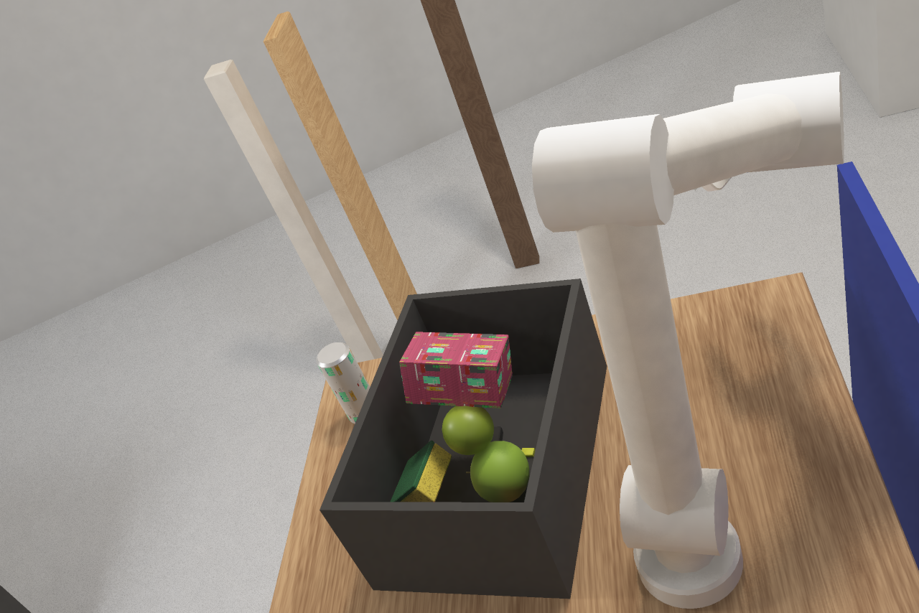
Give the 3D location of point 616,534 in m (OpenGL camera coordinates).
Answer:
(0.191, -0.278, -1.085)

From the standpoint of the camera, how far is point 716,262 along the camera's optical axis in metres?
2.745

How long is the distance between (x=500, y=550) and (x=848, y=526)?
391 millimetres

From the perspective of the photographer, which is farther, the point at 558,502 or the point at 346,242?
the point at 346,242

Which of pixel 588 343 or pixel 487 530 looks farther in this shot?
pixel 588 343

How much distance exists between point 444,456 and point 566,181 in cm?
56.3

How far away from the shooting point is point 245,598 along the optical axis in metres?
2.331

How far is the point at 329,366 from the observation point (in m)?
1.299

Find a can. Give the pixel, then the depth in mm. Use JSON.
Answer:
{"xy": [344, 377], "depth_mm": 1315}

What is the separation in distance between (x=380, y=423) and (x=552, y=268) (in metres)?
1.883

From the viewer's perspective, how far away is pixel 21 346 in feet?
12.243

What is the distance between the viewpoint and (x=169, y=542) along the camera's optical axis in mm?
2576

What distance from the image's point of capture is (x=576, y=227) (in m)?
0.755

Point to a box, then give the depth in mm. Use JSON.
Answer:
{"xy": [456, 370], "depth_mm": 1108}

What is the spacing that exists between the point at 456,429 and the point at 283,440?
5.730 ft

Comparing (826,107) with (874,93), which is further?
(874,93)

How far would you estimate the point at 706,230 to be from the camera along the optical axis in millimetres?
2876

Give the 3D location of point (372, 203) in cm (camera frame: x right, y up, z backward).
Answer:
(-23.8, 28.4, -244.7)

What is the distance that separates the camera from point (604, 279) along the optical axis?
0.776m
